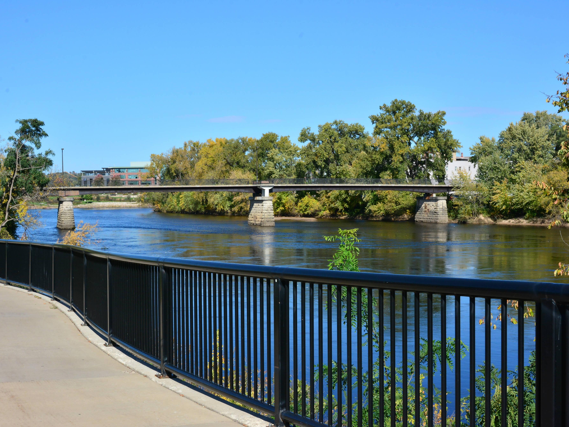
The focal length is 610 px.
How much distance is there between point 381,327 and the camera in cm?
328

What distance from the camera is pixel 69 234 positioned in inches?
1333

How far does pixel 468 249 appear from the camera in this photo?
43.0 meters

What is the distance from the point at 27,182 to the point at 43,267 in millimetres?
28885

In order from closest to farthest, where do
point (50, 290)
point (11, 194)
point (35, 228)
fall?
1. point (50, 290)
2. point (11, 194)
3. point (35, 228)

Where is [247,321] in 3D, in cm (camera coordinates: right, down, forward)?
(-28, 81, 461)

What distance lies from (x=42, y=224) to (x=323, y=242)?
20834mm

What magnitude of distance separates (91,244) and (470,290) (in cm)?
3994

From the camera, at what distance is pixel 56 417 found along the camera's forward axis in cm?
440

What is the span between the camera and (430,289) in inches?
116

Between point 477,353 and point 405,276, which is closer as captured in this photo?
point 405,276

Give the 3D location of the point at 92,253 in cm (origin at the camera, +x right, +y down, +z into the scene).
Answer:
(-237, 49, 757)

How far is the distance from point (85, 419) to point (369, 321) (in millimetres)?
2309

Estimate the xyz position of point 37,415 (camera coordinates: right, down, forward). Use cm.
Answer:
(-178, 146, 444)

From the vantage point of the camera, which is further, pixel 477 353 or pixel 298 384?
pixel 477 353

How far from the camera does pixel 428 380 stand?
122 inches

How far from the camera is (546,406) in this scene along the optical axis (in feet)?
8.17

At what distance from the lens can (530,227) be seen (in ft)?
221

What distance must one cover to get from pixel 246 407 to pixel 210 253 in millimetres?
36525

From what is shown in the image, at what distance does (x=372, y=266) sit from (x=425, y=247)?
13770 mm

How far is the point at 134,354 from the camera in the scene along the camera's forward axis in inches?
249

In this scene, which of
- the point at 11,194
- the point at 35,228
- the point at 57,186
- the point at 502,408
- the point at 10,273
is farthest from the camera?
the point at 57,186

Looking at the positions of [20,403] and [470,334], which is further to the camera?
[20,403]
